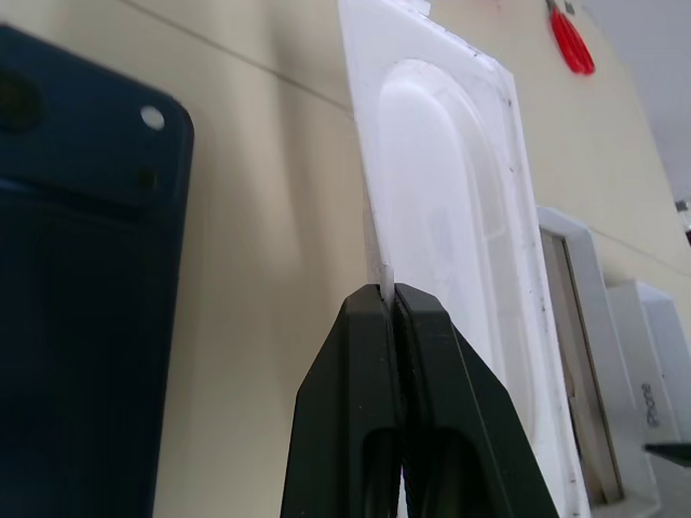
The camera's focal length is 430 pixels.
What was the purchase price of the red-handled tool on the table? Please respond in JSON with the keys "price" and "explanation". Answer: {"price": null, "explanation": "The price of the tool cannot be determined from the photo."}
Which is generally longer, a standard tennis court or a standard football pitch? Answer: A standard football pitch is longer than a standard tennis court.
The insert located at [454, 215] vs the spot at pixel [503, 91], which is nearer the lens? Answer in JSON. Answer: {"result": "insert located at [454, 215]"}
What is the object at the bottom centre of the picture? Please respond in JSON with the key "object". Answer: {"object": "black gripper"}
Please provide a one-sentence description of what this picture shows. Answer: A black gripper is holding the edge of a white plastic tray above a pale tabletop, with a dark, flat, phone-like object on the left and open white boxes on the right.
